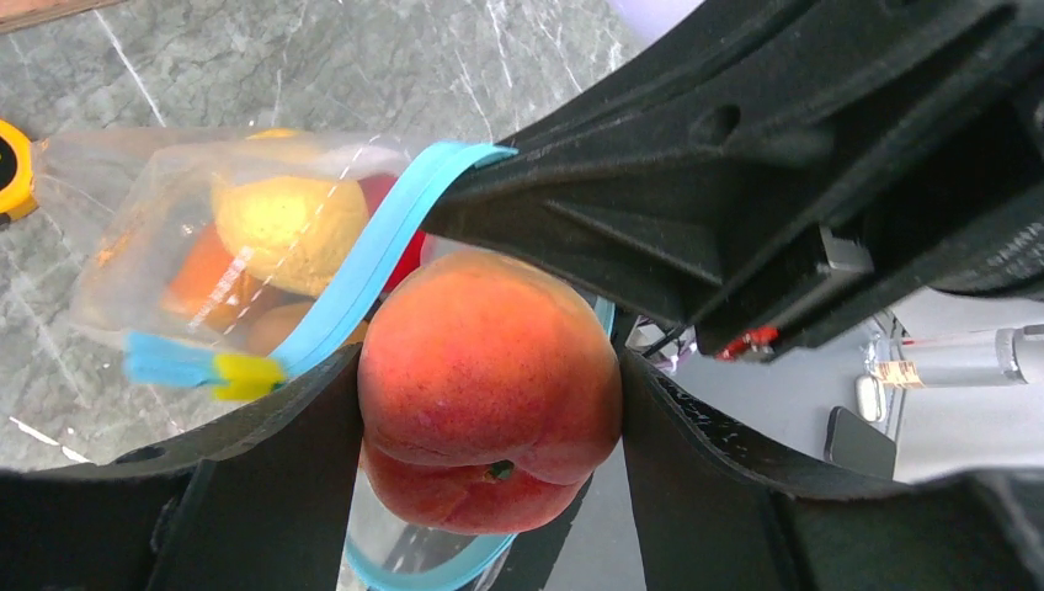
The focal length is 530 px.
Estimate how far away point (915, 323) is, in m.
0.836
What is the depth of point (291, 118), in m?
0.368
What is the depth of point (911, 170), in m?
0.098
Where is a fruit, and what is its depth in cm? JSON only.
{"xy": [490, 400], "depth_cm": 11.6}
